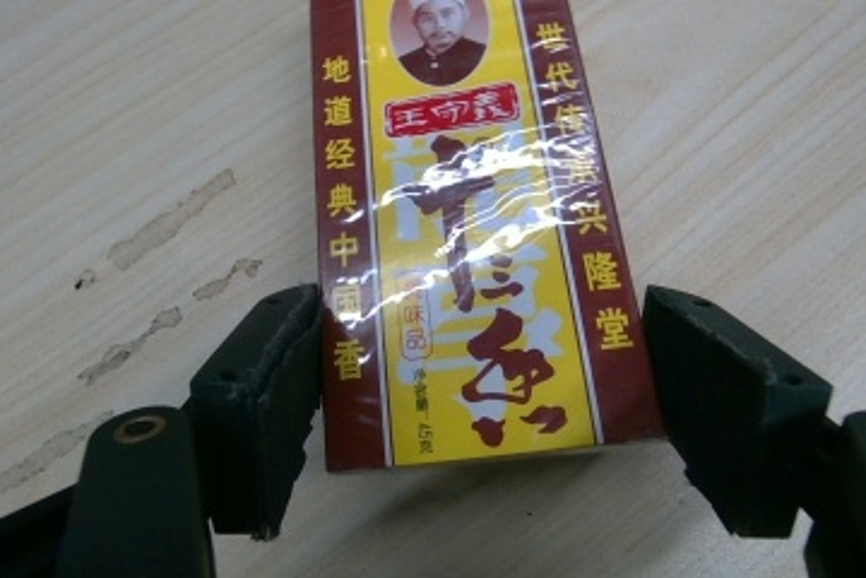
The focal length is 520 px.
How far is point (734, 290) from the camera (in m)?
0.118
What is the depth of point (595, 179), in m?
0.091
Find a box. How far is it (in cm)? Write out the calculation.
Position in the image: (487, 355)
Endpoints: (318, 235), (613, 218)
Apparent size = √((613 - 318)² + (235 - 218)²) = 295 px
Real size ≈ 5.2 cm
Depth = focal length × real size / apparent size = 520 × 5.2 / 295 = 9.2 cm
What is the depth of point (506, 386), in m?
0.083
